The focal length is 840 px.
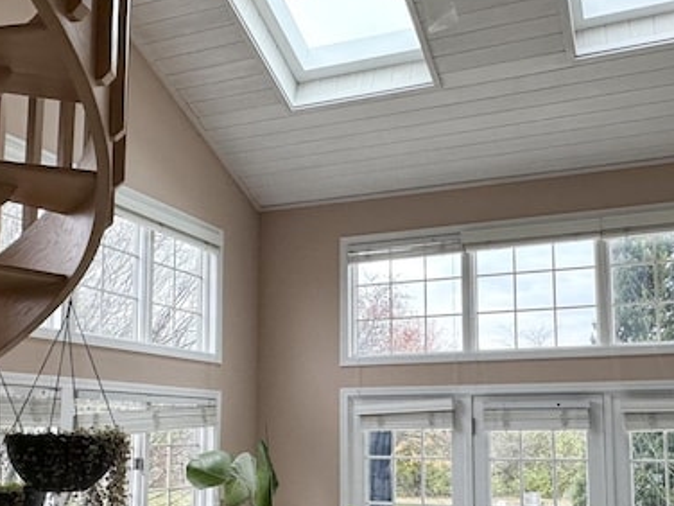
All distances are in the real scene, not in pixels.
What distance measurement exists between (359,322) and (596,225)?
172 cm

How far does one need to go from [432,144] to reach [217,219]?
151 centimetres

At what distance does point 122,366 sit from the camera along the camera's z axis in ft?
14.9

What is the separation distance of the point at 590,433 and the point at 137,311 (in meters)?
2.80

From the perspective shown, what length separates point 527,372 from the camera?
523 centimetres

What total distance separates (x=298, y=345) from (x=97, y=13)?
4317mm

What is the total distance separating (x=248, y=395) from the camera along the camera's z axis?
231 inches

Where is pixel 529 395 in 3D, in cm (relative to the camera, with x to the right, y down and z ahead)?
(121, 89, 519)

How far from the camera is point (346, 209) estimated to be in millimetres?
5964

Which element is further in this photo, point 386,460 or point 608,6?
point 386,460

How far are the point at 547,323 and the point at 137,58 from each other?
2961mm

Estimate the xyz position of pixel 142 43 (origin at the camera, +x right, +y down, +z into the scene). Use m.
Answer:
(-1.12, -1.20, 4.94)

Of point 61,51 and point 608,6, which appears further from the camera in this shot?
point 608,6

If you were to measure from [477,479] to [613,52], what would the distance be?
2.66 meters

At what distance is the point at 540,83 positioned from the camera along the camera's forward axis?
477cm

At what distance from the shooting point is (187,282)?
17.7 ft

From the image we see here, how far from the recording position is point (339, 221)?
235 inches

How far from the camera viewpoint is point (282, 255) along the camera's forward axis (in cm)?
610

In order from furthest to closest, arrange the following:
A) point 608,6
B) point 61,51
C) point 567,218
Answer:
point 567,218 → point 608,6 → point 61,51

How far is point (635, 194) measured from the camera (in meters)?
5.17

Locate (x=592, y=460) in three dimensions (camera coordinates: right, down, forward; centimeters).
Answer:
(155, 125, 499)

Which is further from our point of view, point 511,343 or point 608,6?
point 511,343

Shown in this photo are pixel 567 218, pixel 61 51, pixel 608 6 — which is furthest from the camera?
pixel 567 218
